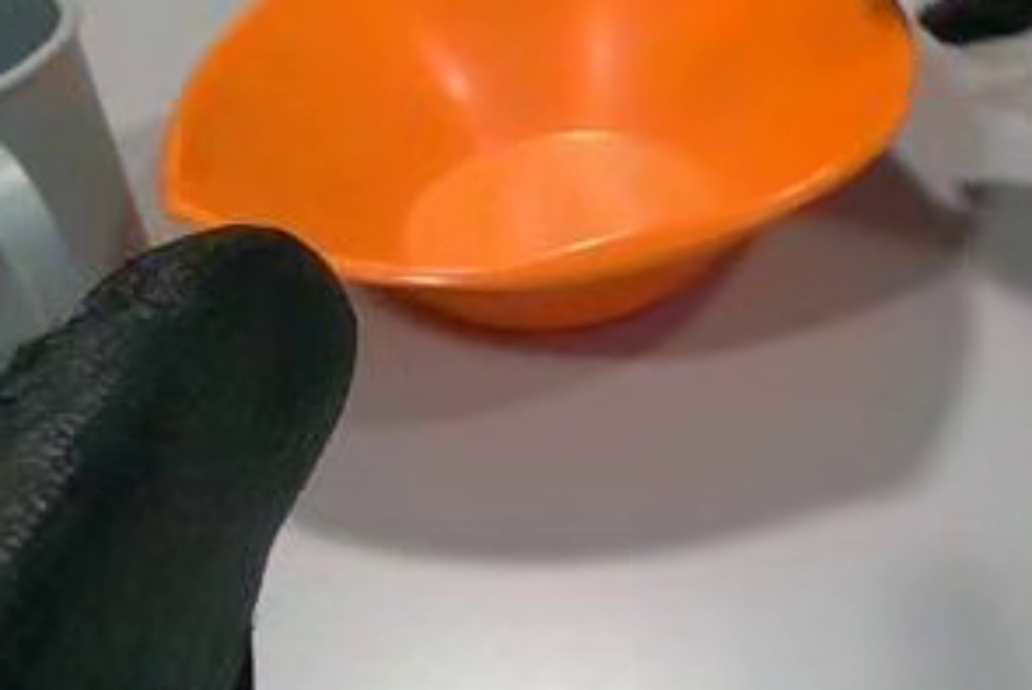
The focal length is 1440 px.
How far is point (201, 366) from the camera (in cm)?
7.7
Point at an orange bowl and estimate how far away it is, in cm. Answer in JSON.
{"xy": [529, 120], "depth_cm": 43.0}
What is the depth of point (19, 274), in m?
0.321
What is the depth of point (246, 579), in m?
0.086
